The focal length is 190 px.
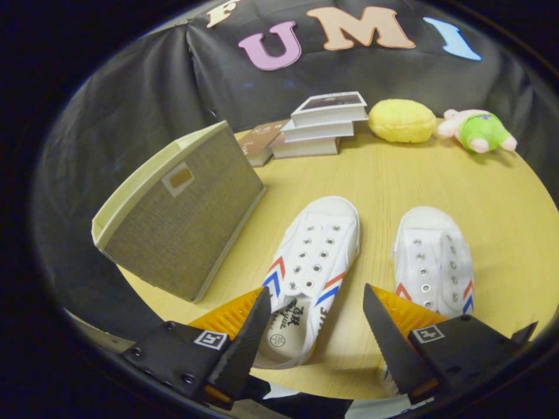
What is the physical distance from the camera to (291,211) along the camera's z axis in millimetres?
319

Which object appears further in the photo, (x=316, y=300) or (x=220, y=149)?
(x=220, y=149)

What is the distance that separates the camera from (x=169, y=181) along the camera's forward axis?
0.682ft

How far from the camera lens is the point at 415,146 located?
0.326 metres

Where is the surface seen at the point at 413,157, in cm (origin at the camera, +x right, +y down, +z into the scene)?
(26.4, -12.6, 30.3)

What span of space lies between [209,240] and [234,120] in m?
0.938

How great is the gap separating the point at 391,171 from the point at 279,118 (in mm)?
766

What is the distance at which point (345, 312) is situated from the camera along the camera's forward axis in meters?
0.168

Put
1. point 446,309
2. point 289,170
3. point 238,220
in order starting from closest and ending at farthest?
point 446,309, point 238,220, point 289,170

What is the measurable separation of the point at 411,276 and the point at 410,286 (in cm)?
1.1

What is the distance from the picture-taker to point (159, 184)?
7.67 inches

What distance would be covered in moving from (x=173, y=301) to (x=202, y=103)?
108.6 cm

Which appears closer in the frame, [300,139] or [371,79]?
[300,139]

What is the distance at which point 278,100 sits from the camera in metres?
0.797

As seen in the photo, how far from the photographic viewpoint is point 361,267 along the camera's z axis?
7.97 inches

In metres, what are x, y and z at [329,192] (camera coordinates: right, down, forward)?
(0.086, -0.035, 0.320)

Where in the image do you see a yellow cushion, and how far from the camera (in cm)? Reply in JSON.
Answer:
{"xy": [402, 120], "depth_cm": 29.9}

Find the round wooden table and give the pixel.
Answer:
(499,191)

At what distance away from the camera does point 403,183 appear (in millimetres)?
269
